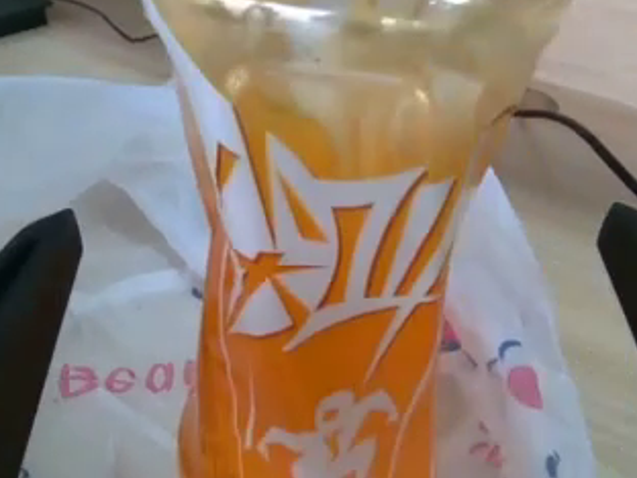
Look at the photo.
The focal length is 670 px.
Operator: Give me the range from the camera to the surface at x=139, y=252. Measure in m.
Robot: 0.255
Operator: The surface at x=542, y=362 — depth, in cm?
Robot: 16.8
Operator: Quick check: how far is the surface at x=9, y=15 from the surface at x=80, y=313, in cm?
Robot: 29.5
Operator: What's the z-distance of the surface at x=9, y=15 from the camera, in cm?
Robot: 43.7
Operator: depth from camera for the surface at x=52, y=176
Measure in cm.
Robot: 24.9
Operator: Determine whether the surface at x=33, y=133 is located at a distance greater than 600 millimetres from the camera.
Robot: No.
